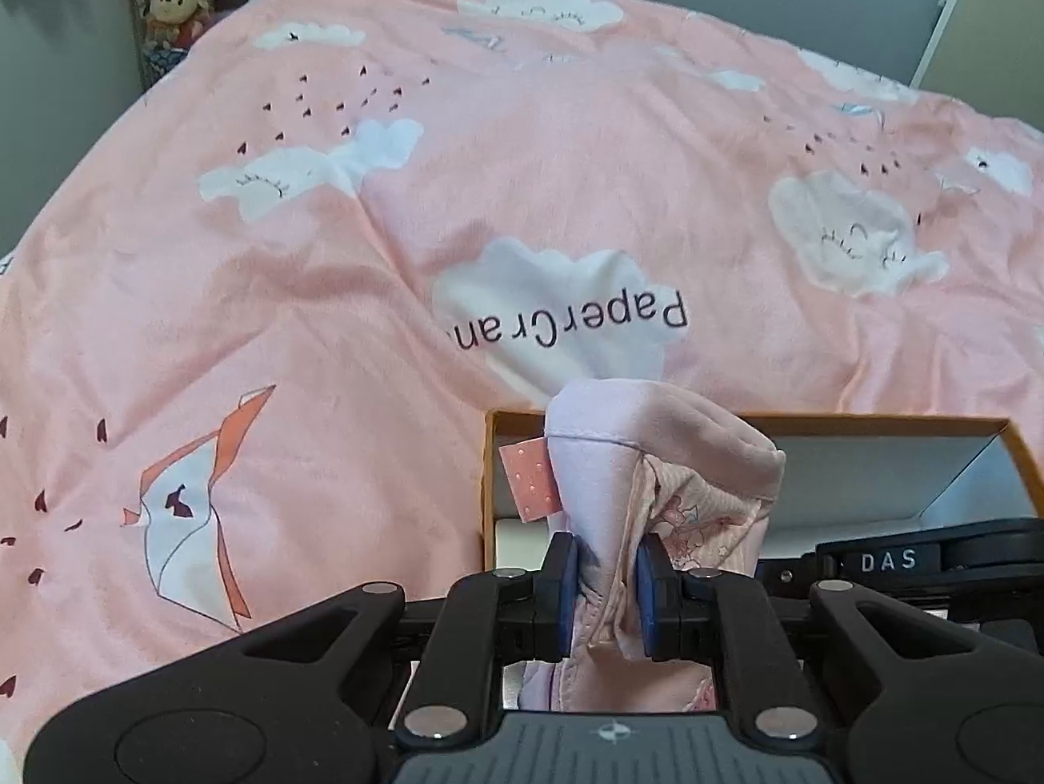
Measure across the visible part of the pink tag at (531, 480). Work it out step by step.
Actual span ~ 2.1 cm
Opposite edges: (522, 443), (540, 518)
Span in pixels = sqrt((540 - 522)**2 + (518 - 443)**2) = 77 px
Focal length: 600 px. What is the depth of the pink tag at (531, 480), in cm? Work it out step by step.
Distance from the camera = focal length * actual span / span in pixels = 600 * 2.1 / 77 = 16.4 cm
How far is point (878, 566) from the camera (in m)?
0.182
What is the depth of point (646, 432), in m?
0.150
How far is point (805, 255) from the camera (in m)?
0.507
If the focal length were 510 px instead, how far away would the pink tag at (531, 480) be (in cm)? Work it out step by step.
Distance from the camera = focal length * actual span / span in pixels = 510 * 2.1 / 77 = 13.9 cm
